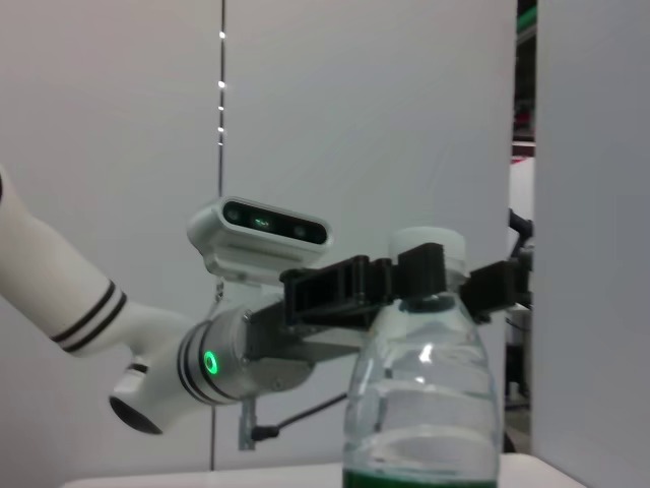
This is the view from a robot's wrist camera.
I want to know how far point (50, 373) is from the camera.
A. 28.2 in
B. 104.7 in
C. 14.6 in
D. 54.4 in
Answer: A.
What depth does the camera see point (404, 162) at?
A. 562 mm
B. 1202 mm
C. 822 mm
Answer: C.
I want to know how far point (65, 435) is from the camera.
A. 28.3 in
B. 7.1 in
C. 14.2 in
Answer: A.
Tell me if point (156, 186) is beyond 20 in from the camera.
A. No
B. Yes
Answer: B.
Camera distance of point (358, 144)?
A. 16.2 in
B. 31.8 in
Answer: B.
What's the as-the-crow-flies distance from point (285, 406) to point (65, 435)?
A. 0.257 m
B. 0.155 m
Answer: A.
